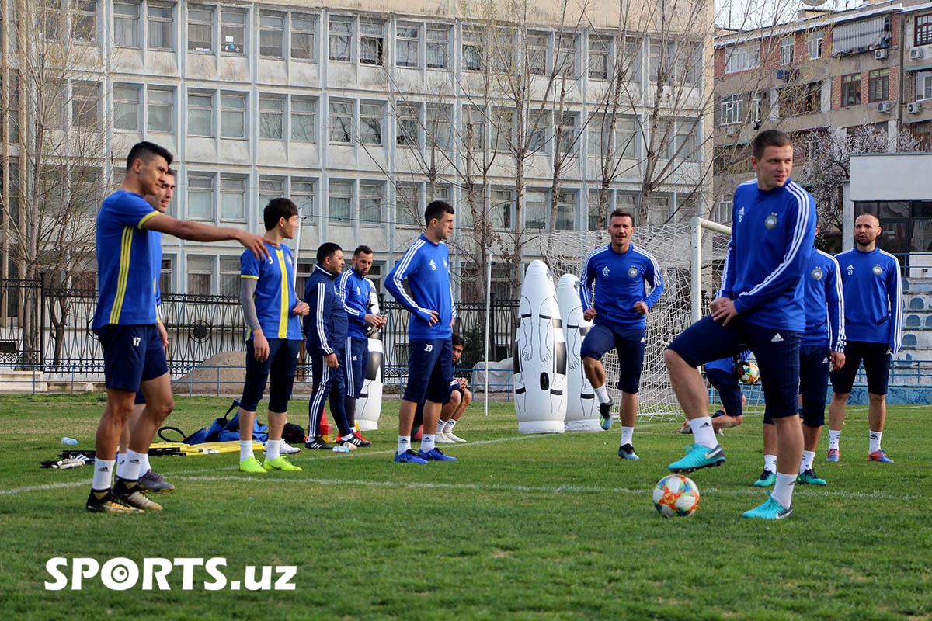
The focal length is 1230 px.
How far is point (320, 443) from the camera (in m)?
13.328
